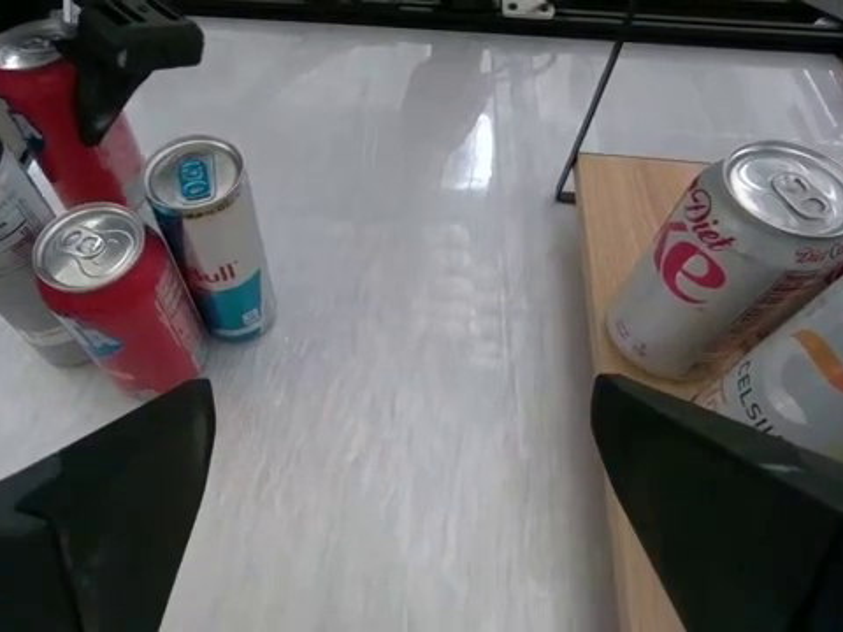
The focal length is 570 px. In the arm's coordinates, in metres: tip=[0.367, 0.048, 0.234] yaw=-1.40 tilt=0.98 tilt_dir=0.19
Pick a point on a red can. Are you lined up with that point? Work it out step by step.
Red can: pixel (111, 280)
Spot straight below the gripper: (377, 609)
Gap right in the picture ~ -0.125 m
Gap up in the picture ~ 0.121 m
Picture right, in the arm's axes = (cos(yaw), sin(yaw)) = (cos(-1.40), sin(-1.40)) = (0.170, -0.985)
Picture up, in the arm's axes = (-sin(yaw), cos(yaw)) = (0.985, 0.170)
Move = gap right * picture right + gap up * picture up = -0.125 * (0.170, -0.985) + 0.121 * (0.985, 0.170) = (0.098, 0.144) m
New position = tip + move = (0.367, 0.048) + (0.098, 0.144) = (0.465, 0.192) m
Distance to move = sqrt(0.098**2 + 0.144**2) = 0.174 m
Lined up (within 0.02 m)? 0.174 >= 0.02, so no
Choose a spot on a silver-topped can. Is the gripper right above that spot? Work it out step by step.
Silver-topped can: pixel (197, 185)
Spot straight below the gripper: (377, 609)
Gap right in the picture ~ -0.088 m
Gap up in the picture ~ 0.168 m
Picture right, in the arm's axes = (cos(yaw), sin(yaw)) = (cos(-1.40), sin(-1.40)) = (0.170, -0.985)
Picture up, in the arm's axes = (-sin(yaw), cos(yaw)) = (0.985, 0.170)
Move = gap right * picture right + gap up * picture up = -0.088 * (0.170, -0.985) + 0.168 * (0.985, 0.170) = (0.151, 0.115) m
New position = tip + move = (0.367, 0.048) + (0.151, 0.115) = (0.518, 0.163) m
Distance to move = sqrt(0.151**2 + 0.115**2) = 0.190 m
Lined up (within 0.02 m)? 0.190 >= 0.02, so no
